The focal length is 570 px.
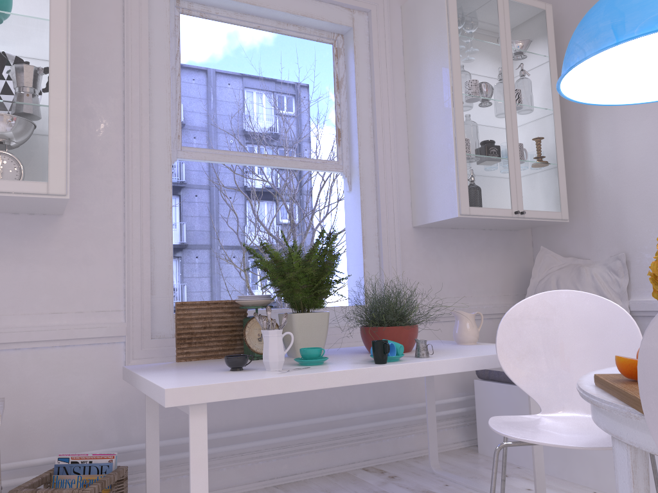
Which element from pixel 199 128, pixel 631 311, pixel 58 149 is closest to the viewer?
pixel 58 149

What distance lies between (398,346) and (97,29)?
1.90 metres

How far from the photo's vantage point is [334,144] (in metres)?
3.21

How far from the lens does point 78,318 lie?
236cm

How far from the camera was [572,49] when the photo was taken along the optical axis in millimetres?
1502

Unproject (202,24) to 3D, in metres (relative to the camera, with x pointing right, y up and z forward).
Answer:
(-0.65, 1.14, 2.91)

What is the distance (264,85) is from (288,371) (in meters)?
1.79

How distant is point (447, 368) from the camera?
197cm

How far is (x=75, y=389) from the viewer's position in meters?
2.33

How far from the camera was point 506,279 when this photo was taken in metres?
3.52

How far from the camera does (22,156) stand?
6.47ft

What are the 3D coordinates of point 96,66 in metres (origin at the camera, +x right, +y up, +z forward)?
(-1.02, 0.79, 2.50)

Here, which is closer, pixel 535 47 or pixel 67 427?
pixel 67 427

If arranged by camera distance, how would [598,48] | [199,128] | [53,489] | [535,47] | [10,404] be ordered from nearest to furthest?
1. [598,48]
2. [53,489]
3. [10,404]
4. [199,128]
5. [535,47]

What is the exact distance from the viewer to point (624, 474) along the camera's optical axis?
108cm

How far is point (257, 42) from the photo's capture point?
10.0ft

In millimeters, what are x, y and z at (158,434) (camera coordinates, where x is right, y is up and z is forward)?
(-645, -710, 2153)

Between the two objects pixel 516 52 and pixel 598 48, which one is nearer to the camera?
pixel 598 48

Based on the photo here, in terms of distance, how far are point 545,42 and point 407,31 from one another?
2.66 ft

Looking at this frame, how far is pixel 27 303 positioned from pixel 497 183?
2304 mm

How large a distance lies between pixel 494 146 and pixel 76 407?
2.37m

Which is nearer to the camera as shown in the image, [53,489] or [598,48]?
[598,48]

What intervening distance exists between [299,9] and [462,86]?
38.0 inches
